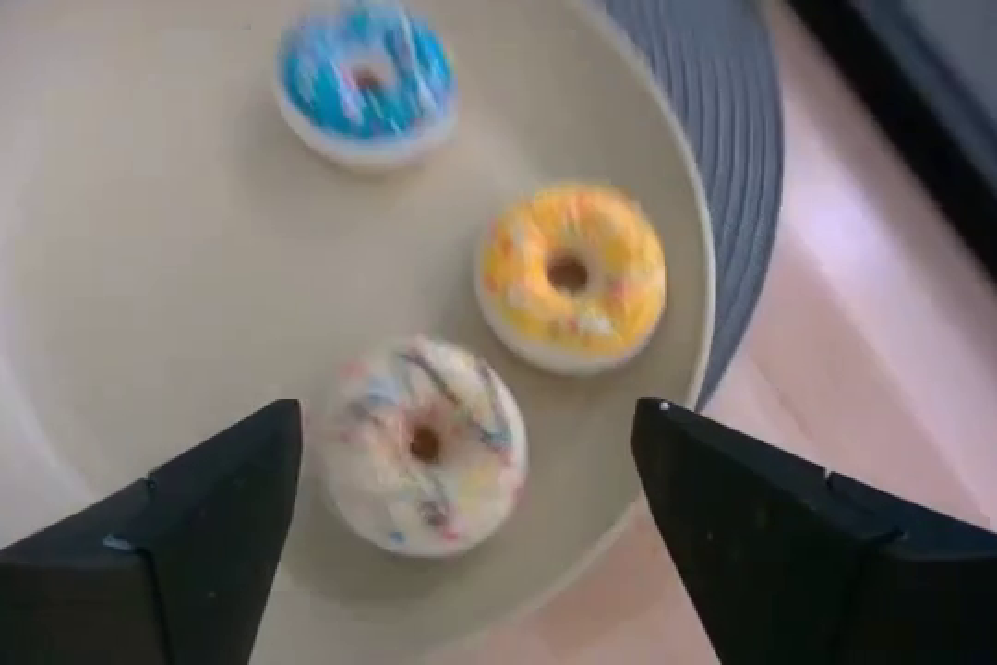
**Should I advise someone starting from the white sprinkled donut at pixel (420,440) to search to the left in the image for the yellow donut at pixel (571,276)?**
no

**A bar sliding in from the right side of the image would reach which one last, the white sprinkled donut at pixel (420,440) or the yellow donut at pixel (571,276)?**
the white sprinkled donut

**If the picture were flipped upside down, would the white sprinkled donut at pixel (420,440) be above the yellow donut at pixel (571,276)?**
yes

